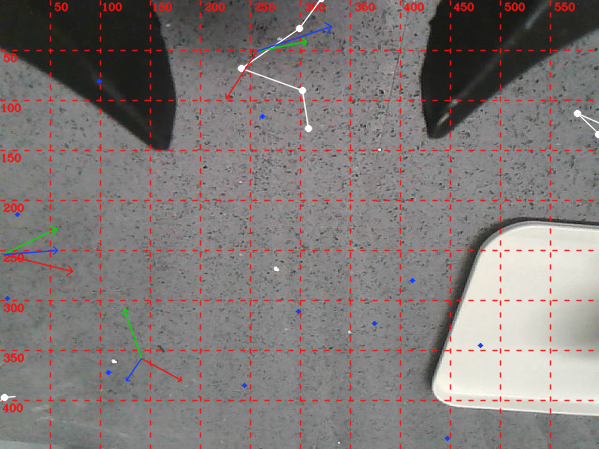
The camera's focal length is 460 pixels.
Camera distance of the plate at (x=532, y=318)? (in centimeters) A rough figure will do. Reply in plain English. The image puts the plate at (x=532, y=318) at a depth of 40 cm.
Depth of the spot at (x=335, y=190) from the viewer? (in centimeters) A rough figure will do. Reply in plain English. In this image, the depth of the spot at (x=335, y=190) is roughly 34 cm.
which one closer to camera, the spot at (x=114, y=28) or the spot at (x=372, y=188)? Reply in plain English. Between the spot at (x=114, y=28) and the spot at (x=372, y=188), the one more in the foreground is the spot at (x=114, y=28).
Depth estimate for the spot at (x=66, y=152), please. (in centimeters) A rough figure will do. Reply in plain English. The camera sees the spot at (x=66, y=152) at a depth of 33 cm.
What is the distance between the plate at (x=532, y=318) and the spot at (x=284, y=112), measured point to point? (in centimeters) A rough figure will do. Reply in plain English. The vector from the plate at (x=532, y=318) to the spot at (x=284, y=112) has a length of 28 cm.
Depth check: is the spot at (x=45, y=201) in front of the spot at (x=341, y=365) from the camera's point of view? yes
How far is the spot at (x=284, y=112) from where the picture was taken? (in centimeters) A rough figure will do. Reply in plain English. The camera is separated from the spot at (x=284, y=112) by 30 cm.
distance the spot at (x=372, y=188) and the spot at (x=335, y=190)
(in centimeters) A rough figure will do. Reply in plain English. The actual distance between the spot at (x=372, y=188) and the spot at (x=335, y=190) is close to 3 cm.
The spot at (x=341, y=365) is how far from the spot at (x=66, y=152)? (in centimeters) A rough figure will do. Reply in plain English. From the spot at (x=66, y=152) to the spot at (x=341, y=365) it is 30 cm.
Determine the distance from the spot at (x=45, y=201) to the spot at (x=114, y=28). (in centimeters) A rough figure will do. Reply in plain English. The distance from the spot at (x=45, y=201) to the spot at (x=114, y=28) is 31 cm.
